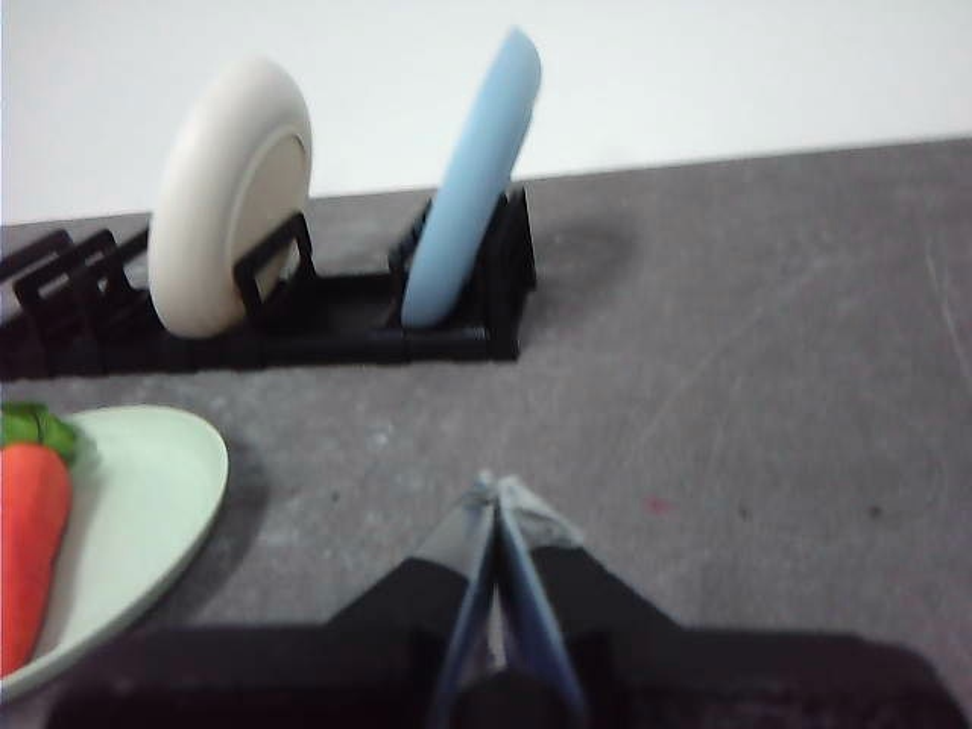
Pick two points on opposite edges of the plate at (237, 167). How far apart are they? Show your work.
Physical size ≈ 17.0 cm
Opposite edges: (160, 318), (291, 79)
Apparent size = √((291 - 160)² + (318 - 79)²) = 273 px
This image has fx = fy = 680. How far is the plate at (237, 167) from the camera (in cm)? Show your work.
Distance = focal length × physical size / apparent size = 680 × 17.0 / 273 = 42.3 cm
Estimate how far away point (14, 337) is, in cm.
50.3
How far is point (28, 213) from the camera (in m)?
0.89
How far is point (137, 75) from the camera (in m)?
0.78
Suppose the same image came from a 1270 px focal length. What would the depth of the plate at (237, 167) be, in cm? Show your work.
Distance = focal length × physical size / apparent size = 1270 × 17.0 / 273 = 79.1 cm
